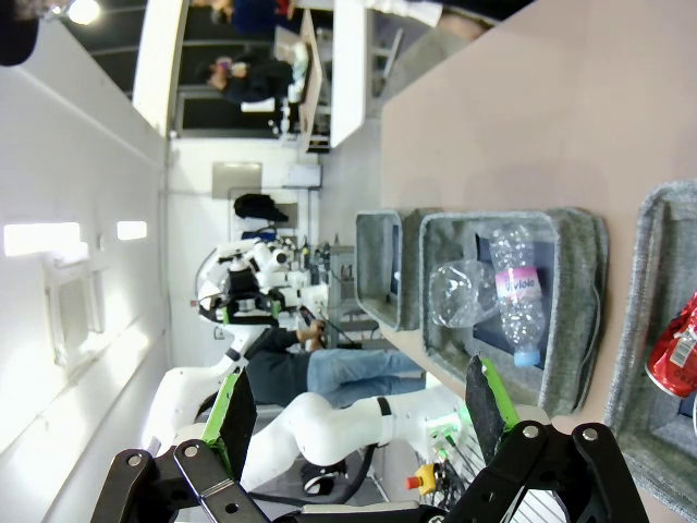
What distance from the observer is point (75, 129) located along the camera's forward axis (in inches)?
99.21

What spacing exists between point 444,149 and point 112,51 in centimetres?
651.4

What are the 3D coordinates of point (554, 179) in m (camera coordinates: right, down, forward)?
(0.249, -0.108, 0.419)

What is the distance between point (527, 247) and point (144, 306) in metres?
4.716

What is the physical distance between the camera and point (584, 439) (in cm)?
8.6

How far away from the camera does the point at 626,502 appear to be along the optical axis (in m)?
0.062

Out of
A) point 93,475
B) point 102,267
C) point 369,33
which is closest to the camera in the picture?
point 369,33

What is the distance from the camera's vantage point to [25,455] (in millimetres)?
1508

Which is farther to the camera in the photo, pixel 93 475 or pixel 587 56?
pixel 93 475

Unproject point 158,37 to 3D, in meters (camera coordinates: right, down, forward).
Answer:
(-3.007, -3.755, 5.130)

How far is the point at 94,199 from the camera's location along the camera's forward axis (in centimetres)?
299.0

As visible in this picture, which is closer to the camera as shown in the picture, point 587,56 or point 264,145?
point 587,56

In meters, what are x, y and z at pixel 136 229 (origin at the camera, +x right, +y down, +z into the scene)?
(-2.433, -0.481, 4.197)

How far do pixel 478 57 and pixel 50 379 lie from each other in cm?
283.0

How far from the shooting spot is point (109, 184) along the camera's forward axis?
3.349 metres

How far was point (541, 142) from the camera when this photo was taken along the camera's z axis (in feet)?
1.419

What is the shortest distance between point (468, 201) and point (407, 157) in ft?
0.905

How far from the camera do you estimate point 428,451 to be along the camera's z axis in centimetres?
91.1

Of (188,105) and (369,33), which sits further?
(188,105)

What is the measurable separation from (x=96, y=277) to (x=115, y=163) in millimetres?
1250

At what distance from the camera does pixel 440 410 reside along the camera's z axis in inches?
35.21

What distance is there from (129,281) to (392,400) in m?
3.867

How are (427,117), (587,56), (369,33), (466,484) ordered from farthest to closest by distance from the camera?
(369,33)
(466,484)
(427,117)
(587,56)
